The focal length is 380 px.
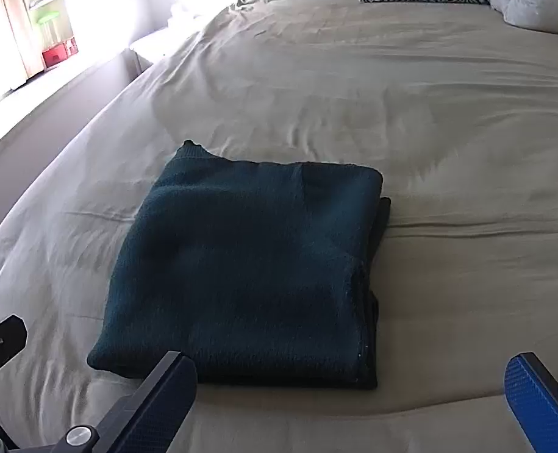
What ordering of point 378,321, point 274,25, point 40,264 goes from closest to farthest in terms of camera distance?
point 378,321
point 40,264
point 274,25

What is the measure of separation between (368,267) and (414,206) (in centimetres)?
11.0

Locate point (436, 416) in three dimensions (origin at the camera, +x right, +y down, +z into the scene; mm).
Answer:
(106, 134, 223)

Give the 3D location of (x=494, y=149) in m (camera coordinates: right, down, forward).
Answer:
(0.289, -0.111, 0.448)

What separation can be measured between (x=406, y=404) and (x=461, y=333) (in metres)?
0.08

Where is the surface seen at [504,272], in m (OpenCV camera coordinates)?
(0.205, 0.041, 0.301)

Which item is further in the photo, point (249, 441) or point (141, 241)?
point (141, 241)

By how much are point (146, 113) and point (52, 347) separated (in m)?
0.52

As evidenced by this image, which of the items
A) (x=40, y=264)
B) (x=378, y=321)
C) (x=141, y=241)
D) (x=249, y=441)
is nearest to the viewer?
(x=249, y=441)

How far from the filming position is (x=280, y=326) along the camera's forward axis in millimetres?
275

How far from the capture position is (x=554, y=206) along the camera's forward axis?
34.8cm

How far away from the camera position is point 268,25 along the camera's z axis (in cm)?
120.0

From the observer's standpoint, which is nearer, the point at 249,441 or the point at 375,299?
the point at 249,441

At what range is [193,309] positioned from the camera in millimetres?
297

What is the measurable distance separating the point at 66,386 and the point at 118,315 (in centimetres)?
9.5

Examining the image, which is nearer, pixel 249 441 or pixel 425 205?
pixel 249 441

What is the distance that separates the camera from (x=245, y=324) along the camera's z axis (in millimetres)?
281

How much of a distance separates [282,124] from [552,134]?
1.392 feet

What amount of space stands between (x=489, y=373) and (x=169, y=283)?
0.889 ft

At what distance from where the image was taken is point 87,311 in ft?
1.17

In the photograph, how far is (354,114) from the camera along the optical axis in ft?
1.87

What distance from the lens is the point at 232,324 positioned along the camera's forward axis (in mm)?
284

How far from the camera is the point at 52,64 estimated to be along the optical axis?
2006mm
